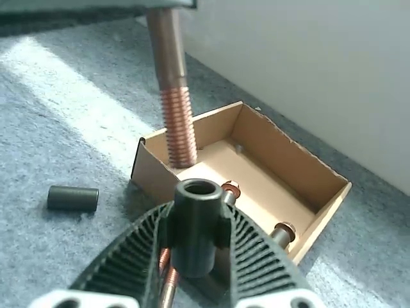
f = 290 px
Prompt: I need to know: is the point at (242, 49) nearer the camera than the dark sleeve at (193, 224) is?
Response: no

Prompt: Where along the depth axis is the loose sleeve at (73, 198), counting from the camera? A rough figure will do. Reply in plain English.
Response: It's roughly 217 millimeters from the lens.

Prompt: Check: the point at (387, 128) nearer than 300 millimeters to camera?
Response: no

Prompt: Depth to the point at (338, 44), please. A rough figure will do. Reply in plain English.
Response: Somewhere near 389 millimeters.

Prompt: Work out which of the point at (361, 13) and the point at (61, 206) is closer to the camera. Reply in plain English.
Response: The point at (61, 206) is closer to the camera.

Prompt: How far is the loose sleeve at (73, 198) to the dark sleeve at (193, 224)? A rough figure will do. Reply in plain English.
Response: About 143 millimeters, straight-line.

Prompt: How far is the point at (223, 182) from where the picture was taken? A rough figure will do. Reply in plain English.
Response: It's 304 millimeters away.

